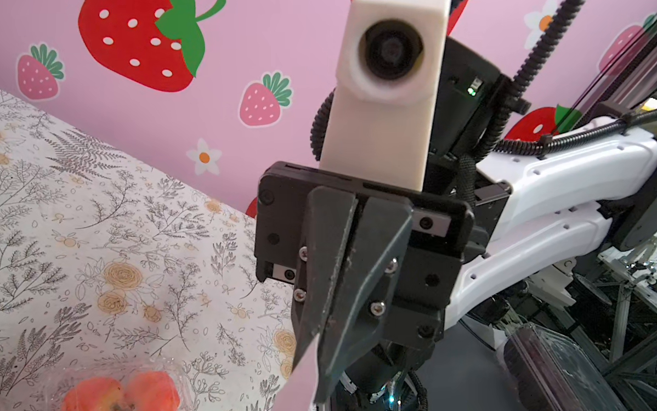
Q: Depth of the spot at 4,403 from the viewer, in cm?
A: 21.1
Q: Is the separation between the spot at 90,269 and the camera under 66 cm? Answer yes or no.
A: Yes
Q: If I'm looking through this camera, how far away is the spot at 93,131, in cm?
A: 60.3
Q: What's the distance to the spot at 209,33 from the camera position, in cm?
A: 55.3
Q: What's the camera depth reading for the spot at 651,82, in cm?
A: 57.3
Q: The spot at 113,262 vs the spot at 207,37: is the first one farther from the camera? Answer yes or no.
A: No
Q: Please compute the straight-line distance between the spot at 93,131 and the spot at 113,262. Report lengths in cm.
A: 32.3
